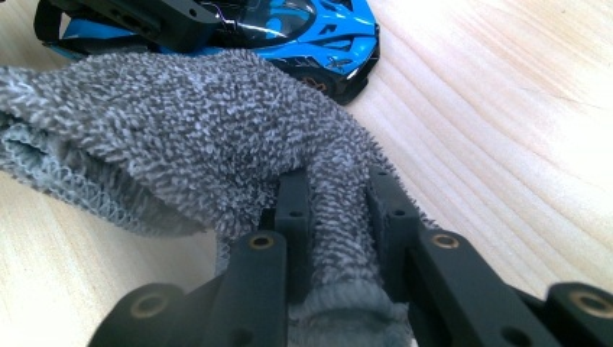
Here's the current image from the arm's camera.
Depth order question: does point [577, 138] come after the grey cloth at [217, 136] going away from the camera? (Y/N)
Y
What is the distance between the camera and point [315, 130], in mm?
91 mm
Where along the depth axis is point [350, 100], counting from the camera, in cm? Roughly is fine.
14 cm
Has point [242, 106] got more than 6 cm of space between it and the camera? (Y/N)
Y
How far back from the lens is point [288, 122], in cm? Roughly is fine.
9 cm
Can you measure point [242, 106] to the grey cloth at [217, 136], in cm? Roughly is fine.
1 cm
